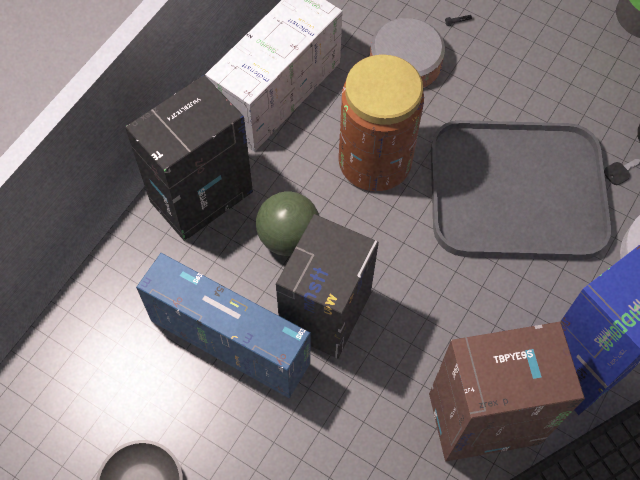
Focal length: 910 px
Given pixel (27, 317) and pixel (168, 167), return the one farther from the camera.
Pixel (27, 317) is further.
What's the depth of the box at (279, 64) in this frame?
37.6 inches or so.
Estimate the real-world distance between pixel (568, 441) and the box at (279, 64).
Straight line: 18.8 inches.
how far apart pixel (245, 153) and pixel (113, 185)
Best guess: 6.5 inches.
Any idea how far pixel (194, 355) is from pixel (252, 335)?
~4.4 inches
